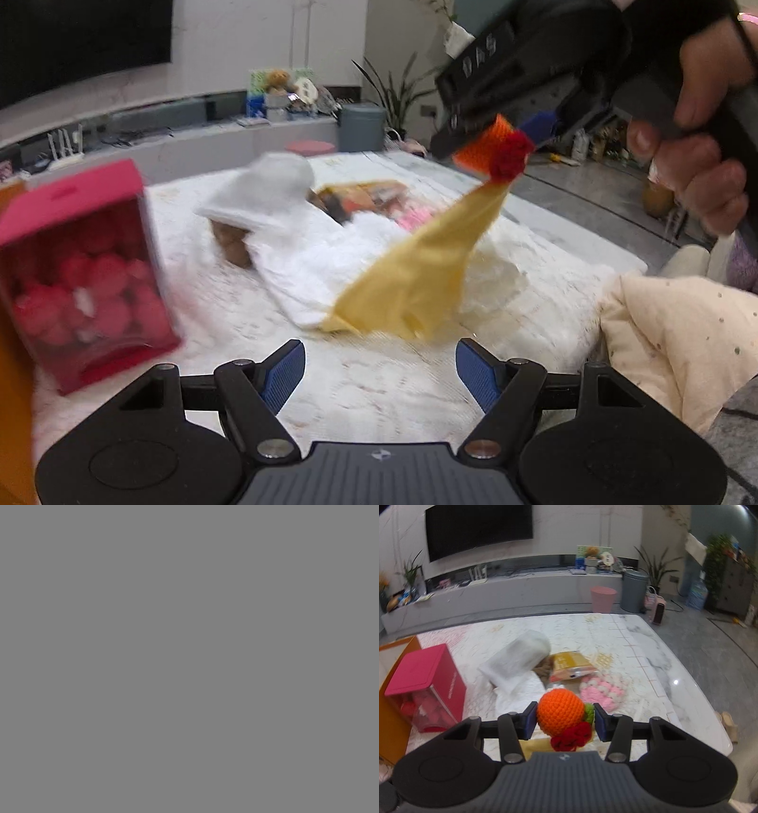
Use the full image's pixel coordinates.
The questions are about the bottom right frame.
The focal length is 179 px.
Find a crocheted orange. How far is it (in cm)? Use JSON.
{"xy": [560, 715], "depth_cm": 10.9}
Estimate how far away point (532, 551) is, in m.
1.507
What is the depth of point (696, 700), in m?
0.308
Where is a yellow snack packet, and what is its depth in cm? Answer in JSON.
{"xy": [570, 666], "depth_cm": 31.2}
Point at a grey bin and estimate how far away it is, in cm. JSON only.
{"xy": [635, 591], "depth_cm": 143.9}
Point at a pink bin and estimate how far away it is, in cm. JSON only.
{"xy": [603, 598], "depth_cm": 133.3}
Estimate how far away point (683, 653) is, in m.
1.095
